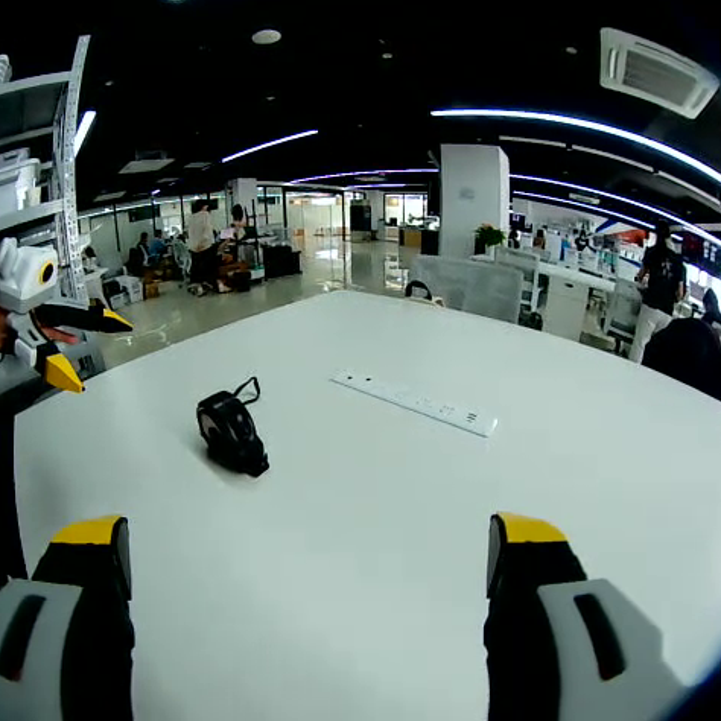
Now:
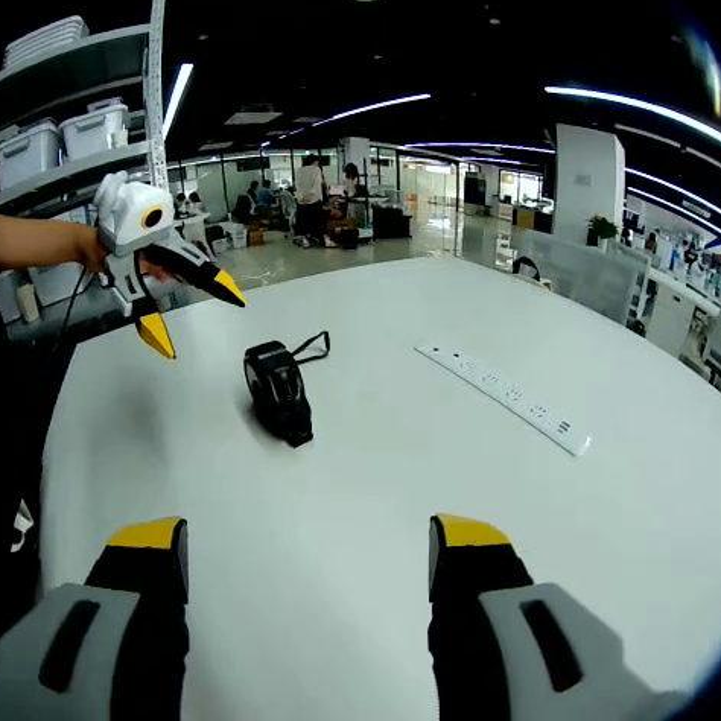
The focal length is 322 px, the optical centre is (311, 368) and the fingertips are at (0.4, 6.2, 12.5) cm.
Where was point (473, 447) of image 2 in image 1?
[399, 448]
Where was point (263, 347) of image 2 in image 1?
[214, 398]
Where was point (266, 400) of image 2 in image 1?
[226, 442]
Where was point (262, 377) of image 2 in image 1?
[220, 423]
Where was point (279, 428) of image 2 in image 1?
[238, 464]
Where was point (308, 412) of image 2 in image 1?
[261, 447]
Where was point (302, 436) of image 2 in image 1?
[261, 467]
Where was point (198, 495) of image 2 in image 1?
[172, 535]
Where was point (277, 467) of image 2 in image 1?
[241, 499]
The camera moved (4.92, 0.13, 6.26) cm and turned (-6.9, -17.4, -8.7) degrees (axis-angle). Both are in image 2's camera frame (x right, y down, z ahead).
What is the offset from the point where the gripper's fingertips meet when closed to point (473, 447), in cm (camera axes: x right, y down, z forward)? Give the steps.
Match in image 1: (399, 448)
Lens distortion: too large to triangulate
Estimated depth: about 30.1 cm
Right of the camera: about 17.1 cm
Down from the camera: about 8.4 cm
Offset = (right, down, depth) - fingertips = (17.1, 8.4, 30.1) - (0.4, 6.2, 12.5) = (16.7, 2.2, 17.6) cm
Would the fingertips close on that exact spot? no
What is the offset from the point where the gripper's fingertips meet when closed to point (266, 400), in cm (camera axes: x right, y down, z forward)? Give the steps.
Match in image 1: (226, 442)
Lens distortion: too large to triangulate
Estimated depth: about 32.4 cm
Right of the camera = (x - centre x) * depth / focal length = (266 - 311) * 32.4 / 322 = -4.5 cm
Down from the camera = (y - centre y) * depth / focal length = (400 - 368) * 32.4 / 322 = 3.2 cm
Offset = (right, down, depth) - fingertips = (-4.5, 3.2, 32.4) - (0.4, 6.2, 12.5) = (-4.9, -3.0, 19.9) cm
Would the fingertips close on that exact spot? no
